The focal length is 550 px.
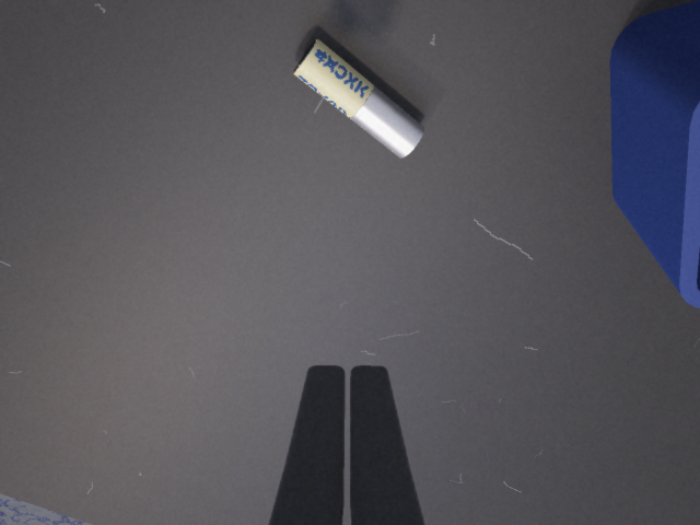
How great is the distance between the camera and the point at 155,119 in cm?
21.3

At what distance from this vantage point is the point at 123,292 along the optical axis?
0.265 meters

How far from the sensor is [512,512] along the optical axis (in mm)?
356

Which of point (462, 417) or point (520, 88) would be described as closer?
point (520, 88)

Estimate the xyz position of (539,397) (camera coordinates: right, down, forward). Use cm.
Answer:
(10.2, 7.2, 29.2)

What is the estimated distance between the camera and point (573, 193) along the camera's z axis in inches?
8.72

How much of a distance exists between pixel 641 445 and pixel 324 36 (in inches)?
11.03

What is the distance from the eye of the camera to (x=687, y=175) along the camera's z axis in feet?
0.489

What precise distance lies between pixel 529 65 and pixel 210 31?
0.373 feet

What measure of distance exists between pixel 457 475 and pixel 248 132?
24.3 centimetres

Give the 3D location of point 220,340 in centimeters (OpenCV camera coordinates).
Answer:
(-6.7, 4.0, 28.0)

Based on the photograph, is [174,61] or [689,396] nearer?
[174,61]

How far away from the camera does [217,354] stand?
0.939 ft

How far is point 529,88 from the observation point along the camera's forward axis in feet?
0.650

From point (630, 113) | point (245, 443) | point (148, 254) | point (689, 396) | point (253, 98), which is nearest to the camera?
point (630, 113)

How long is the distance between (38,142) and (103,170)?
26mm

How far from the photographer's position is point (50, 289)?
0.872 feet

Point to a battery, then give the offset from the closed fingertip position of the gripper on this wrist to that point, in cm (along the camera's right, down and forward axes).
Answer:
(359, 98), offset (0.4, -8.3, 8.0)
